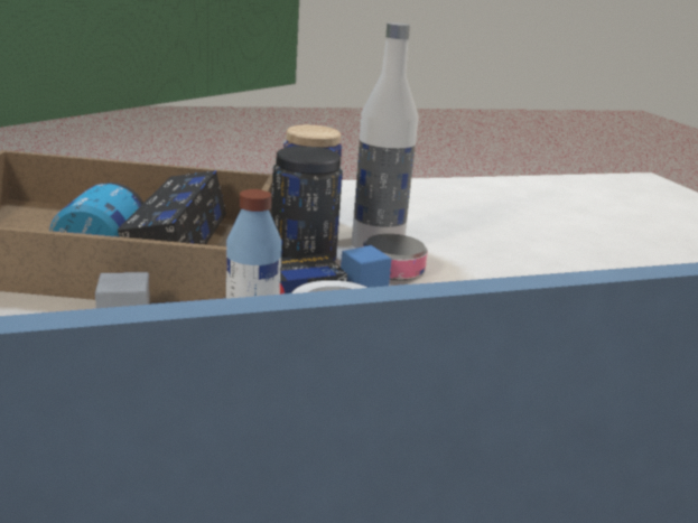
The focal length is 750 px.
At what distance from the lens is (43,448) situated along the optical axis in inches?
16.04

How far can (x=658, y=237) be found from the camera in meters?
1.184

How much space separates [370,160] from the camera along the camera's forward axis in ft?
3.246

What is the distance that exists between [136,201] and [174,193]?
0.054 metres

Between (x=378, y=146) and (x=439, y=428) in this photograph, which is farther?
(x=378, y=146)

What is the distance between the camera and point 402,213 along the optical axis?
3.356ft

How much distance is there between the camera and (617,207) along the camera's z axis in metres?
1.319

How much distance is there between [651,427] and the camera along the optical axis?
0.564 metres

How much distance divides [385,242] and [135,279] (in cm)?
33.5

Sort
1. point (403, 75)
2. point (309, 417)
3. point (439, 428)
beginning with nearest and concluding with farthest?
point (309, 417) → point (439, 428) → point (403, 75)

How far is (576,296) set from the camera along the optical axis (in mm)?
489

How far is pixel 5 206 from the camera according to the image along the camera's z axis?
1.090 metres

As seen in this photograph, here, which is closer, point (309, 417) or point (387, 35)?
point (309, 417)

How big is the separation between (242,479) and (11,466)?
0.130 m

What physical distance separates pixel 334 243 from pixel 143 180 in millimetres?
322

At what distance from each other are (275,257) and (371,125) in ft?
1.008

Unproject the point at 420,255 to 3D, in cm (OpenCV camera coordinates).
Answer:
(9.1, -0.7, 95.3)

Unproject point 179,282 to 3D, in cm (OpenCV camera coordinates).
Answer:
(-18.6, 2.3, 83.1)

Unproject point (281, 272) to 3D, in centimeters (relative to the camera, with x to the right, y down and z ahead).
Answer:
(-7.9, 1.3, 88.4)

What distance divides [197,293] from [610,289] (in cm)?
48.1

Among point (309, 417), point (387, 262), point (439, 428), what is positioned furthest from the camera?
point (387, 262)

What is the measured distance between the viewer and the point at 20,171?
110.2 centimetres

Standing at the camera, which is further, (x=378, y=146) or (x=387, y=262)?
(x=378, y=146)
